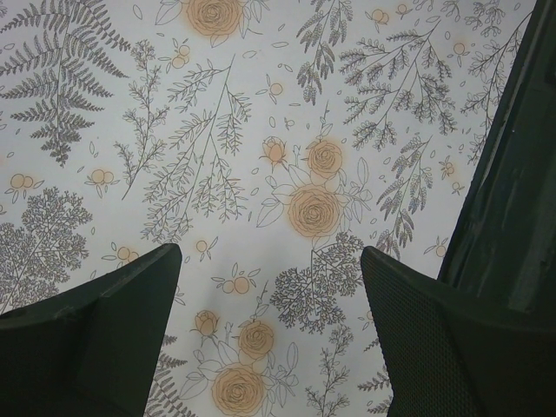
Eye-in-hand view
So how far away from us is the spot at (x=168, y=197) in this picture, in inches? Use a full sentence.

The z-distance from the camera to the spot at (x=168, y=197) is 10.1in.

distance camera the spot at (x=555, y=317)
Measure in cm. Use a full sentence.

The range from the camera to the spot at (x=555, y=317) is 26.6cm.

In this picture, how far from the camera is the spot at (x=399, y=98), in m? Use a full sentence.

From where the picture was taken, the spot at (x=399, y=98) is about 0.263m away.

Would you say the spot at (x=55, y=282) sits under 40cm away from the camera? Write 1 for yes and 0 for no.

1

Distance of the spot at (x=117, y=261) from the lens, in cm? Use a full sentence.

In this image, the depth of the spot at (x=117, y=261) is roughly 25.4cm.

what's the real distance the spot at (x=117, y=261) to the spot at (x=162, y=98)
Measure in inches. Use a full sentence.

Taking depth into account, the spot at (x=117, y=261) and the spot at (x=162, y=98) are 5.0in apart.

